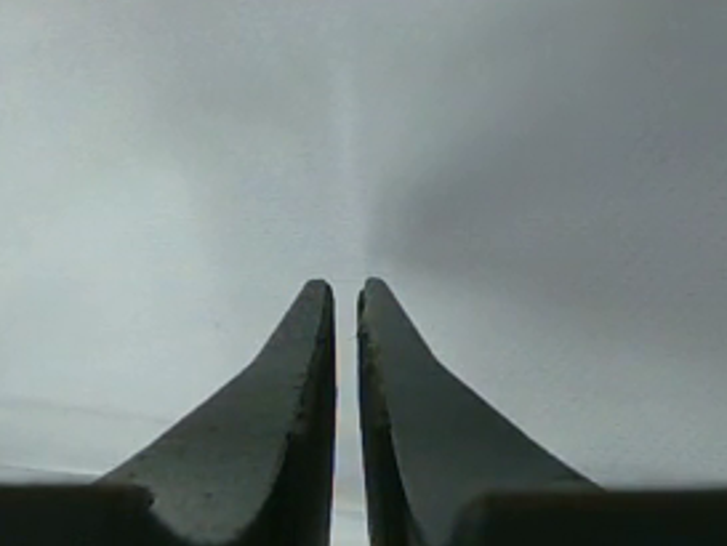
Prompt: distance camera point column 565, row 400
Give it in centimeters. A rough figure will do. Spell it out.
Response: Sixteen centimetres

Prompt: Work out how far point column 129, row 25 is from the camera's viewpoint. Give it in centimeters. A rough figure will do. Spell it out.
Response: Sixteen centimetres

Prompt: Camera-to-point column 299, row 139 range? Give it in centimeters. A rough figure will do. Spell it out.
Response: Sixteen centimetres

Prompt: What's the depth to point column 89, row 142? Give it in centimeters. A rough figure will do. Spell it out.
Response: Seventeen centimetres

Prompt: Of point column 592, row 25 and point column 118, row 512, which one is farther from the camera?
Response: Point column 592, row 25

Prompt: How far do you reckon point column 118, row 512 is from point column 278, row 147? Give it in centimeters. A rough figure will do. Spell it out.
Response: Twelve centimetres

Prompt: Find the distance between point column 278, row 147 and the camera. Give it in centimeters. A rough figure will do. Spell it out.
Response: Sixteen centimetres

